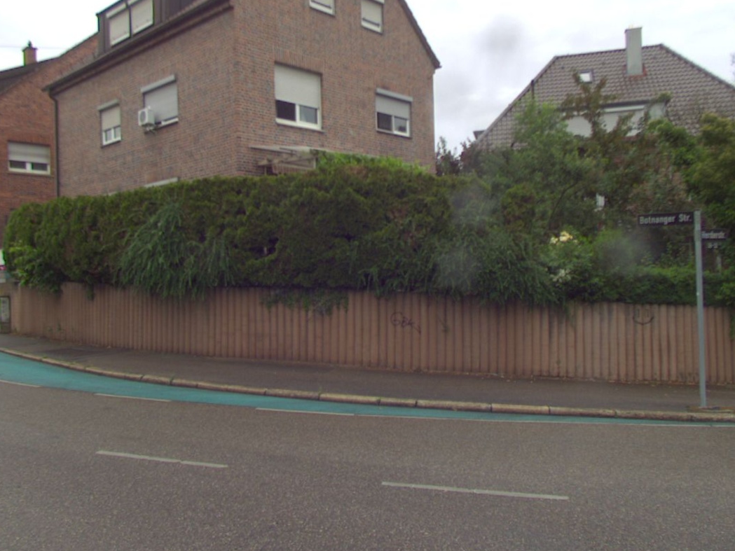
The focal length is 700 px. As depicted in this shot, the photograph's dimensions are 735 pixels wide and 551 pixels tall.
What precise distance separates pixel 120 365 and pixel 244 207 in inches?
169

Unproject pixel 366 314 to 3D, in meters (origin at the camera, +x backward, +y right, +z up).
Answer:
(-14.81, -0.05, -0.80)

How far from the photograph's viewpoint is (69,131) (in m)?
24.2

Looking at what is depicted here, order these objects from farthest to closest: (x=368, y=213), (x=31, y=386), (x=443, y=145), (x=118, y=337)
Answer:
1. (x=443, y=145)
2. (x=118, y=337)
3. (x=368, y=213)
4. (x=31, y=386)

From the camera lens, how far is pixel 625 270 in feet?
47.4

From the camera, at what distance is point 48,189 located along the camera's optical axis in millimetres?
30151

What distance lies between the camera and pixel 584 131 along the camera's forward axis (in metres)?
28.5

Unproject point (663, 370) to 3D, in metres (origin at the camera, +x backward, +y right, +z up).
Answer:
(-14.49, 5.97, -1.86)

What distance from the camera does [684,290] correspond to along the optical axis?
47.8ft

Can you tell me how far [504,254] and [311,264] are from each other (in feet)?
12.9

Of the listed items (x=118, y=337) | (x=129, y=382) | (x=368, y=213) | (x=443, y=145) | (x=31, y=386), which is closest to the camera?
(x=31, y=386)

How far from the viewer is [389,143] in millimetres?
22479

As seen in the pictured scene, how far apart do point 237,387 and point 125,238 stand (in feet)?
20.3

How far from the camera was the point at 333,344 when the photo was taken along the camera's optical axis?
14.9m

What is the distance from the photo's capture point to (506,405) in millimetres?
10590

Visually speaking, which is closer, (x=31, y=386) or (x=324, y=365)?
(x=31, y=386)

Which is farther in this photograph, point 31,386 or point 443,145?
point 443,145

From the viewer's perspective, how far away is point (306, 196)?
47.4ft

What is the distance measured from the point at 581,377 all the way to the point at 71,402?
9.63m

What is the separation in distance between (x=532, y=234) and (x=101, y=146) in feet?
49.2

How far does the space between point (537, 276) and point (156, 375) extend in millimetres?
7729

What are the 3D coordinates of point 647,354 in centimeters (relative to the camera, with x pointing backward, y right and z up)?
(-1449, 566, -156)
